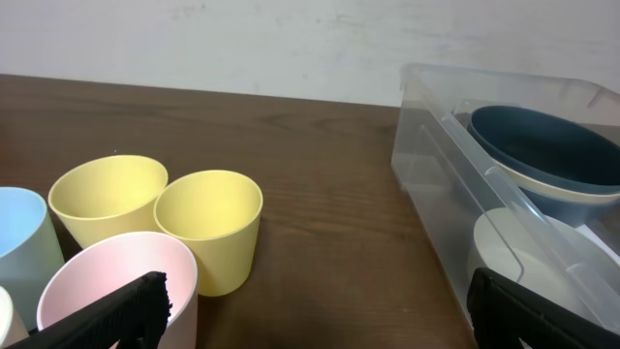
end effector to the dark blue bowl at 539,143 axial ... 12.3 inches.
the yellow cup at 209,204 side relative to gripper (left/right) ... Left.
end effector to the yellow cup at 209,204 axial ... 6.5 inches.
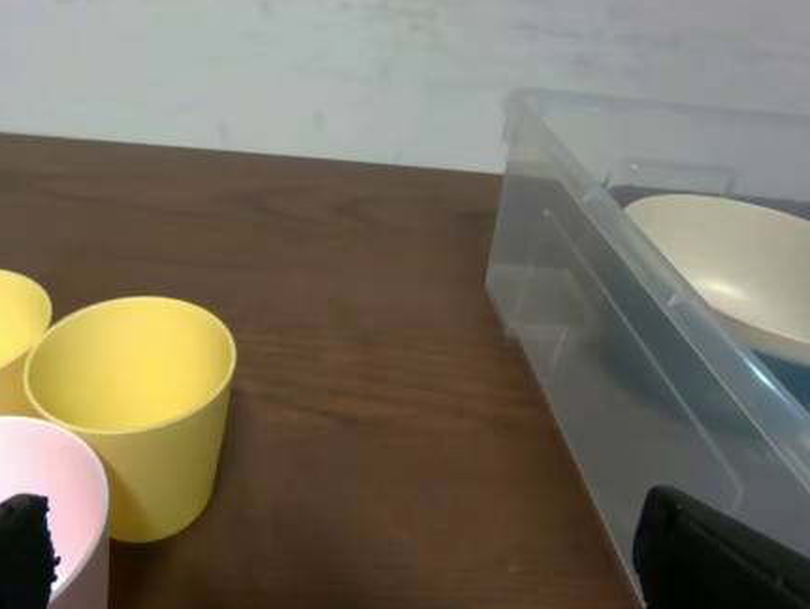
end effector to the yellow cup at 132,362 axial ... 6.5 inches.
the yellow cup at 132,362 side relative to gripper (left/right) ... Left.
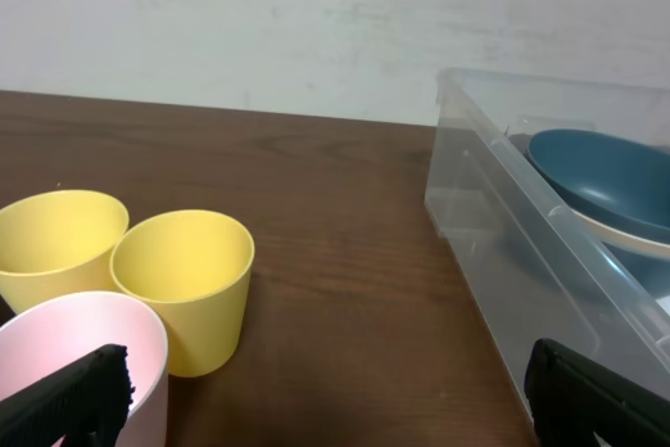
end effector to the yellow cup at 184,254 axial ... 6.5 inches.
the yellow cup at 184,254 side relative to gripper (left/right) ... Left.
